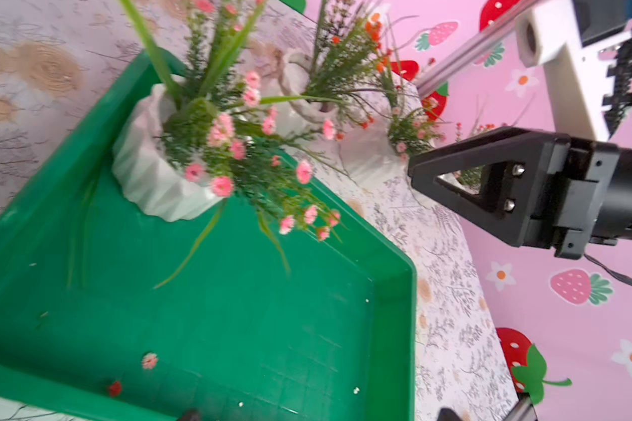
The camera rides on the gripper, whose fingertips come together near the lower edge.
Which way is the potted gypsophila at (x=199, y=148) from the gripper, left or right?
left
From the wrist camera view, how far is the green storage box at (x=285, y=355) from the fingertips (mm)?
246 mm
remaining end effector advance to the potted gypsophila at (x=199, y=148) (mm)?
124 mm
